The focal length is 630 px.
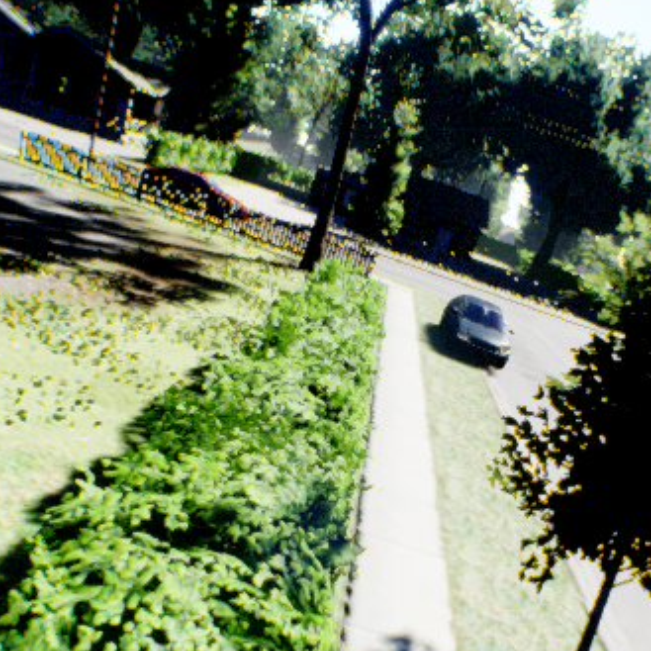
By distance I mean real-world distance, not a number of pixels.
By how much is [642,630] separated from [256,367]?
19.9 ft

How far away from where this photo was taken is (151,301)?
1500 cm

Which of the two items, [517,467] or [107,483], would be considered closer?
[517,467]

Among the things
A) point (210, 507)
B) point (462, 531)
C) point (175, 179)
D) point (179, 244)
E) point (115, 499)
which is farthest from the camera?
point (175, 179)

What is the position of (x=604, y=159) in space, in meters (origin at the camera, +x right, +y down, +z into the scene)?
(23.23, -13.40, 52.77)

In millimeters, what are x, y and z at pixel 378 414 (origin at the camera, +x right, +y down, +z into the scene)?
(1060, 1763, 11998)

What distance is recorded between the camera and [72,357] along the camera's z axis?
1060cm

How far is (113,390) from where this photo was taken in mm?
9819

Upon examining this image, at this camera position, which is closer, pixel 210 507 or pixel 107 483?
pixel 210 507

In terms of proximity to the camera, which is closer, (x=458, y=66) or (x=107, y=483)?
(x=107, y=483)

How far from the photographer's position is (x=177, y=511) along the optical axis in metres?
3.11

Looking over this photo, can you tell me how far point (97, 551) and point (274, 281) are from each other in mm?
19052

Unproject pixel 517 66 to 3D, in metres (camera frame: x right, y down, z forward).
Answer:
(20.42, -26.49, 69.15)

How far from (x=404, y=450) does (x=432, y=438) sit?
1147 mm

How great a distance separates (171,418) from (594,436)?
136 inches

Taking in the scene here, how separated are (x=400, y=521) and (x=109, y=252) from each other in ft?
42.7

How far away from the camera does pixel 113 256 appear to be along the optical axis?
702 inches

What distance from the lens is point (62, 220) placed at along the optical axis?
20.4m

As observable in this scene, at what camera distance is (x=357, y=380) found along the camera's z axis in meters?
6.66

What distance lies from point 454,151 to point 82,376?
7411 cm

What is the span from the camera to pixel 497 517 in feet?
29.9

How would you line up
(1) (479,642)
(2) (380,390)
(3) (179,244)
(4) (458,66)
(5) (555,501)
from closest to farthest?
(5) (555,501) < (1) (479,642) < (2) (380,390) < (3) (179,244) < (4) (458,66)

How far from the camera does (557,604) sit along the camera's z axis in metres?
7.21
